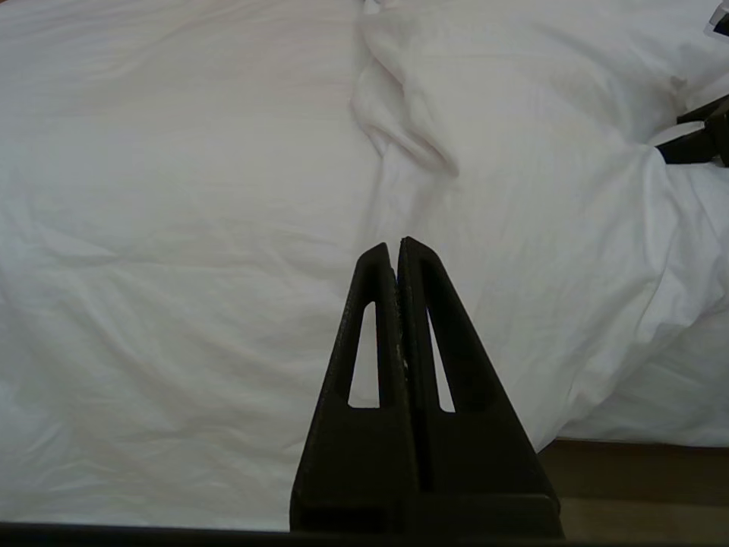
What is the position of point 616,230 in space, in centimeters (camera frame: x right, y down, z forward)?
(18.6, -3.2, 36.7)

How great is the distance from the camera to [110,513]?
20.13 inches

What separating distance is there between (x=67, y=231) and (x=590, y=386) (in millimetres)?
452

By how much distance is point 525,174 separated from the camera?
36.7 centimetres

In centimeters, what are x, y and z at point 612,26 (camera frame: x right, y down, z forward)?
(22.5, -22.5, 45.2)

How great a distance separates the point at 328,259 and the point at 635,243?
0.771ft

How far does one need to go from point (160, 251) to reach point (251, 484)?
243 mm

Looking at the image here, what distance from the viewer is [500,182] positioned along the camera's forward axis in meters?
0.363

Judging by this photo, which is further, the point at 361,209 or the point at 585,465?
the point at 585,465

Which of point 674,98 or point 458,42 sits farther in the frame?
point 458,42

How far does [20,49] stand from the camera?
2.039 ft

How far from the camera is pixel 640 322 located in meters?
0.374

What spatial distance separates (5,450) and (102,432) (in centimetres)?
11.0

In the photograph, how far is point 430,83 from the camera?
44.2 cm

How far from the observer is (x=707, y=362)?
0.453 meters

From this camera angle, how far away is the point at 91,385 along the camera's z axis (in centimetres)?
44.2

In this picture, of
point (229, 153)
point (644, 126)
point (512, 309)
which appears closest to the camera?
point (512, 309)

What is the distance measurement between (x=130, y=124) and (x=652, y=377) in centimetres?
55.5

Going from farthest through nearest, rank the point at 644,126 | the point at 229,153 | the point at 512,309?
1. the point at 229,153
2. the point at 644,126
3. the point at 512,309

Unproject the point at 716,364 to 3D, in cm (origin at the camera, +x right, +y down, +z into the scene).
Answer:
(32.3, 8.3, 45.5)

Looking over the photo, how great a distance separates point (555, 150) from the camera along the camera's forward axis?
0.376 m

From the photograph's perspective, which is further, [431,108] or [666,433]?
[666,433]

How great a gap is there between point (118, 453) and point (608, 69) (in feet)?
1.870
